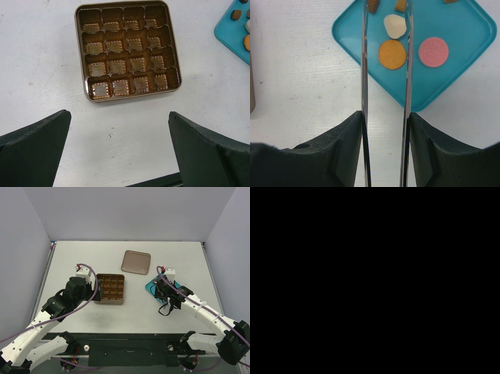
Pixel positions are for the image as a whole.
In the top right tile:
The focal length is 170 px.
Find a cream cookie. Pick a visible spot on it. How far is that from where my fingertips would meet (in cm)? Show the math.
Where the fingertips would meet: at (384, 114), depth ≈ 14.9 cm
Cream cookie: at (395, 26), depth ≈ 23.6 cm
Forward = object depth - fingertip depth = 23.6 - 14.9 = 8.7 cm
Right of the fingertips ≈ 1.3 cm
Down from the fingertips ≈ -11.2 cm
Straight-line distance = sqrt(forward^2 + right^2 + down^2) = sqrt(8.7^2 + 1.3^2 + (-11.2)^2) = 14.2 cm
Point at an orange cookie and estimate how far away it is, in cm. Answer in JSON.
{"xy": [392, 54], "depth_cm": 25.0}
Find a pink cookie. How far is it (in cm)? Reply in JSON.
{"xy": [433, 52], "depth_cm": 25.3}
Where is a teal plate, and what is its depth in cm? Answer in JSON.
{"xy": [458, 35], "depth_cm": 25.6}
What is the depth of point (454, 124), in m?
0.272
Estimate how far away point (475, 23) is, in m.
0.255
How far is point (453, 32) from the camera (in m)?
0.255
